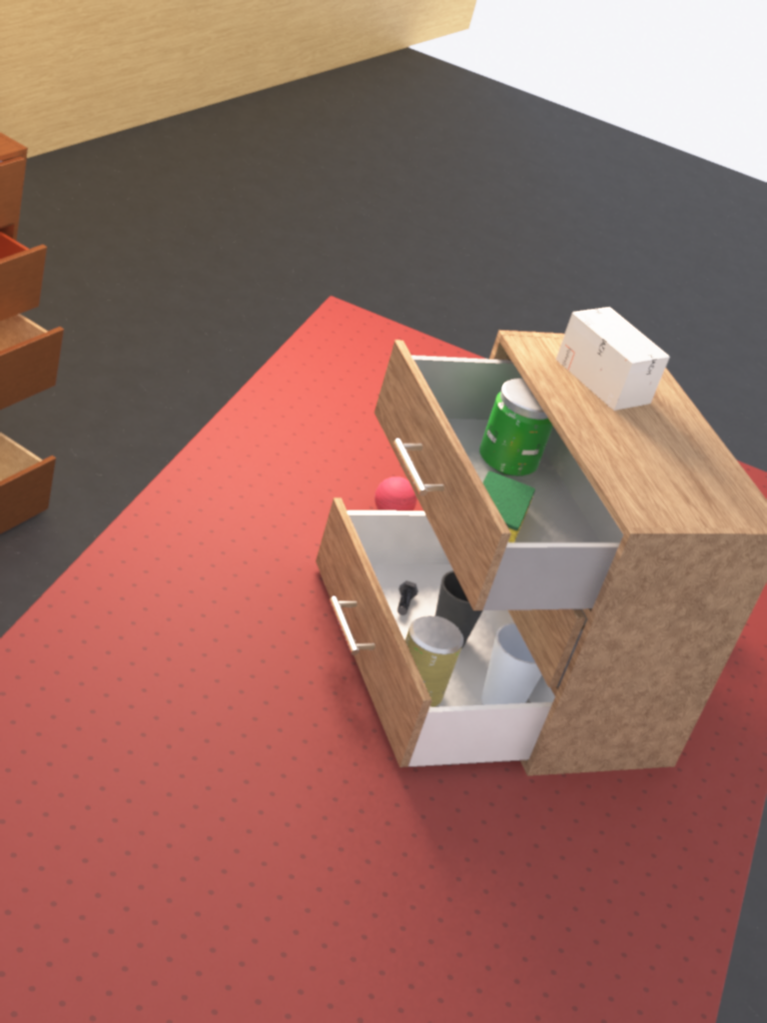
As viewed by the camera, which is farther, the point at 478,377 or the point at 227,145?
the point at 227,145

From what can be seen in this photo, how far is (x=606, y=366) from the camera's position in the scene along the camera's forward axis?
2.083 meters

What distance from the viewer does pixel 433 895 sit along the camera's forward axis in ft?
6.218

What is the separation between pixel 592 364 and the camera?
6.902 feet

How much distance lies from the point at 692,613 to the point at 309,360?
1048 millimetres

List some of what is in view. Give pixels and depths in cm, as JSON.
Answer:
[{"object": "bolt", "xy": [406, 596], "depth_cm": 228.5}, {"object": "cup", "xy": [509, 669], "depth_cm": 210.1}]

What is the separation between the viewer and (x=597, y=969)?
73.49 inches

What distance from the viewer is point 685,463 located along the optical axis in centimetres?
202.6

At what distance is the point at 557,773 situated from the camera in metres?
2.117

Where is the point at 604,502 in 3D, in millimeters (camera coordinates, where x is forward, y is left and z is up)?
(1921, -267, 11)

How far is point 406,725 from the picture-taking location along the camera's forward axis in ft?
6.611

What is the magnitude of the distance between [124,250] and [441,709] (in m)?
3.086

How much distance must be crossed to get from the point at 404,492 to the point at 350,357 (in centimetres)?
48.5

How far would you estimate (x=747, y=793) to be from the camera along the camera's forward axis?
2.179m

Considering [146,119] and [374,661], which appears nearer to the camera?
[374,661]

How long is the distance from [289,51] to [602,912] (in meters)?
4.727

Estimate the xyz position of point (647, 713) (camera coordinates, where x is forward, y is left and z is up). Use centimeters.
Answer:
(209.3, -34.8, -26.6)

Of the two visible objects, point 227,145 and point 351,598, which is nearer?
point 351,598
